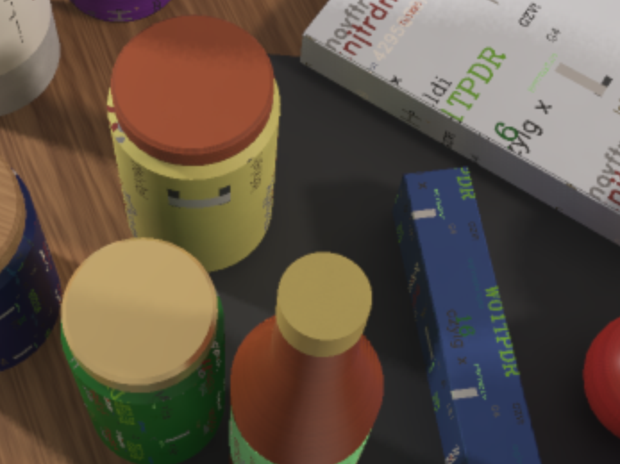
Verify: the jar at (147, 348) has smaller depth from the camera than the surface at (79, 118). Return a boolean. True
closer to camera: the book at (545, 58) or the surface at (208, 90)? The surface at (208, 90).
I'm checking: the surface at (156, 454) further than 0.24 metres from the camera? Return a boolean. True
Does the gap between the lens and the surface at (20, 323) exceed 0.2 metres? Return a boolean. True
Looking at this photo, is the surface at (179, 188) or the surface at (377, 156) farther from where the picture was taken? The surface at (377, 156).
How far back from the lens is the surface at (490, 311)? ~0.572 metres.
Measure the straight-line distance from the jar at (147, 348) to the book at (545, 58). ~0.314 metres.
